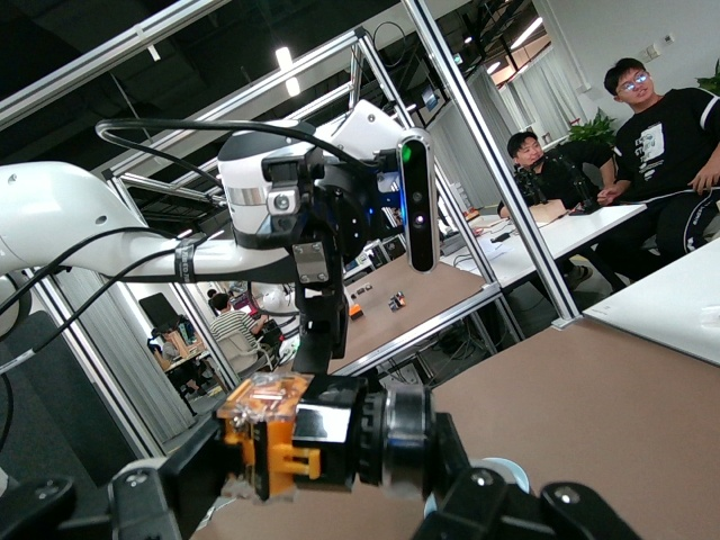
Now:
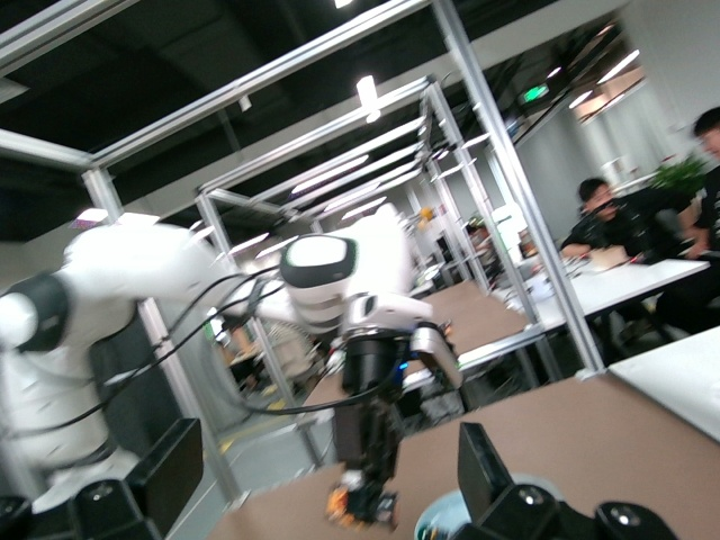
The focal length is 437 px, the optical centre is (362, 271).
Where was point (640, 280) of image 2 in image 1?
[583, 229]
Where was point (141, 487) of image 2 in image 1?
on the gripper
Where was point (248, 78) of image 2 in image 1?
[153, 20]
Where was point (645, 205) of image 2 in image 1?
[575, 157]
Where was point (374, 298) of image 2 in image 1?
moved
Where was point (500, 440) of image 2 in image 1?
[489, 403]
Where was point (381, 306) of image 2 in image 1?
moved
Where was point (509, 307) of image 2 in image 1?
[460, 270]
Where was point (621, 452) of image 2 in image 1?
[627, 394]
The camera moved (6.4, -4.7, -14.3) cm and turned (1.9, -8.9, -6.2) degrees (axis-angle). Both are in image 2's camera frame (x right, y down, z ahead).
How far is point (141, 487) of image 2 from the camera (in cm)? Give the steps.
In image 1: it moves with the camera, so can't triangulate
Depth ≈ 11.3 cm
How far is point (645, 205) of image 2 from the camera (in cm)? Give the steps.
In image 1: (575, 157)
Lens distortion: small
With the camera's turn undone = (575, 157) rotated by (-1.9, 8.9, 6.2) degrees = (676, 192)
Parallax in x = 676 - 645 = 31 px
Pixels from centre = 676 - 362 = 314 px
Depth = (focal length × move right - pixels from centre × move ahead) / parallax = (437 × 6.4 - 314 × (-14.3)) / 31 = (2796.8 - (-4490.2)) / 31 = 7287 / 31 = 235.1 cm
